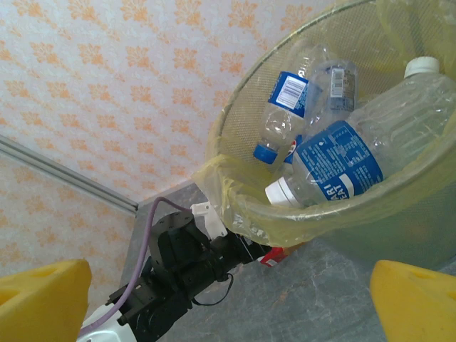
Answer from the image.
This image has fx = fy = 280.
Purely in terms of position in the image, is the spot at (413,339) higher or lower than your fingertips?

In the image, the spot at (413,339) appears lower than the fingertips.

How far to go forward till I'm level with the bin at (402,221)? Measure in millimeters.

The axial distance from the jaws to the bin at (402,221) is 130 millimeters.

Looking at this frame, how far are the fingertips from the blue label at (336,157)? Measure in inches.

Measured from the fingertips, the blue label at (336,157) is 6.0 inches away.

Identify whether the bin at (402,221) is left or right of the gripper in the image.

Relative to my fingers, the bin at (402,221) is on my right.

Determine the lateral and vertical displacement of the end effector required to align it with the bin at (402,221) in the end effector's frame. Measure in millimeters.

To center the bin at (402,221) on the tool axis, the gripper moves 151 millimeters to the right and 75 millimeters down.

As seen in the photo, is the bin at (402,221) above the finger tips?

Yes.

